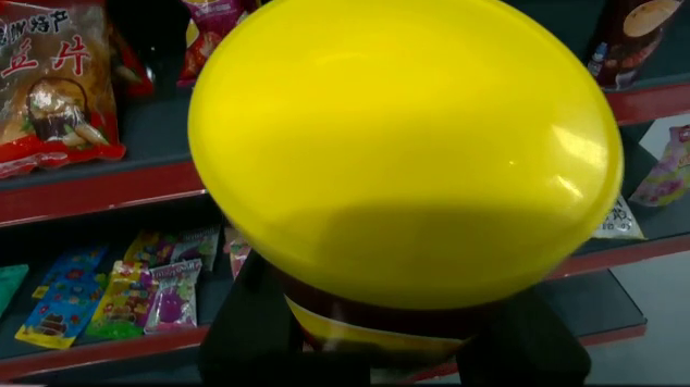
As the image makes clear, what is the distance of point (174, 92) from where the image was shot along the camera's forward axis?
0.511 metres

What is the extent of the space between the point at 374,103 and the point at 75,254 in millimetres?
982

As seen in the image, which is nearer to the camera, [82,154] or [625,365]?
[82,154]

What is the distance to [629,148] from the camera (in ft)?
2.925

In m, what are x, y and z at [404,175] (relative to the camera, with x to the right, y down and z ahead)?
(0.009, -0.003, 0.055)

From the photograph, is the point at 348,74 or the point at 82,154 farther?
the point at 82,154

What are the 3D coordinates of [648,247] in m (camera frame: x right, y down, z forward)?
(0.646, 0.115, 0.745)

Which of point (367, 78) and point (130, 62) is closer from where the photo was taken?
point (367, 78)

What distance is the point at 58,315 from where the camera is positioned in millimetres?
712

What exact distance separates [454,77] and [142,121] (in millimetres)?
493

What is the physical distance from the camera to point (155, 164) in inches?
15.49

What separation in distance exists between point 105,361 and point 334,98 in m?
0.888

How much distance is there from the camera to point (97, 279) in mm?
760

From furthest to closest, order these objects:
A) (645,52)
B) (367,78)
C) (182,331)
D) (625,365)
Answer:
1. (625,365)
2. (182,331)
3. (645,52)
4. (367,78)

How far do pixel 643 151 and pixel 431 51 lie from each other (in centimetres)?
111.2

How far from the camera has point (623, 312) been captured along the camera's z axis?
1060 mm

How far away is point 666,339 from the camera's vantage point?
1.119m

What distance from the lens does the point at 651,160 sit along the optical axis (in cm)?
86.1

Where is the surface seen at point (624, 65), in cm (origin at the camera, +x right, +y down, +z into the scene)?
(31.7, -14.5, 40.1)

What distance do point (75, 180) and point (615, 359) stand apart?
4.691 ft

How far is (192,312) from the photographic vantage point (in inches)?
26.78

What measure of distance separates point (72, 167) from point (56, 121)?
5.4cm

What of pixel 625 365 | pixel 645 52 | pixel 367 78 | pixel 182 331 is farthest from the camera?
pixel 625 365
